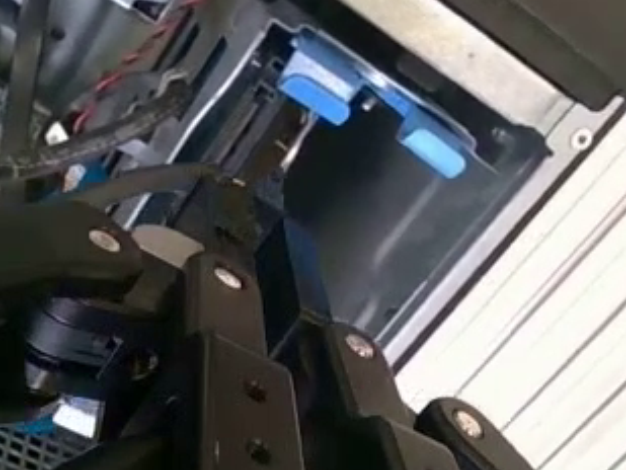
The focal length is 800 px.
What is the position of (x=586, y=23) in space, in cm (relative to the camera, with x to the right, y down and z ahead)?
(5.5, -4.3, 17.1)

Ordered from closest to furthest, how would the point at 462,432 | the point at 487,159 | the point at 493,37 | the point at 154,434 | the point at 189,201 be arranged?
1. the point at 154,434
2. the point at 462,432
3. the point at 189,201
4. the point at 493,37
5. the point at 487,159

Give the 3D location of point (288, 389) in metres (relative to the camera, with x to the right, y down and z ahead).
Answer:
(-0.003, 0.019, 0.096)

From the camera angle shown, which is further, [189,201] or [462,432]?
[189,201]

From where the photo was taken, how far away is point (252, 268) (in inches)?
5.17

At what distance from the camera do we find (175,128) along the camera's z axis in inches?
7.79

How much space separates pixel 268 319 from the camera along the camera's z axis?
13.8 centimetres

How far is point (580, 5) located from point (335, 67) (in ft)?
0.166

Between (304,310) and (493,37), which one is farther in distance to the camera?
(493,37)

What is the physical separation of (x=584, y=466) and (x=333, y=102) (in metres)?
0.375

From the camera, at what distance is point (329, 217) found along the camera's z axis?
271 mm

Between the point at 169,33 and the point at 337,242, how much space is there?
0.083 metres

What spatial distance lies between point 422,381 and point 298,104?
0.888ft

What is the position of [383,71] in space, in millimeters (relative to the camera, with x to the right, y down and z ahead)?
(15, -36, 183)

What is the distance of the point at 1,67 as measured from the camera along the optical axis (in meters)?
0.301

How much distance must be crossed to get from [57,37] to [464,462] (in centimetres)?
25.2

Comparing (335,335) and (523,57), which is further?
(523,57)

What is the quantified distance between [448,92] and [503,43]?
0.062ft

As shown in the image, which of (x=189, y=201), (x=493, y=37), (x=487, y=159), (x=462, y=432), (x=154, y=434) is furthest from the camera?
(x=487, y=159)

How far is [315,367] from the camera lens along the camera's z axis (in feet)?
0.399

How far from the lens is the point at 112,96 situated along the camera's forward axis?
0.245 meters

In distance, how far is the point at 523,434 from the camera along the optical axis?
0.454 metres

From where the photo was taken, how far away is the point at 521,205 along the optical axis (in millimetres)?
192
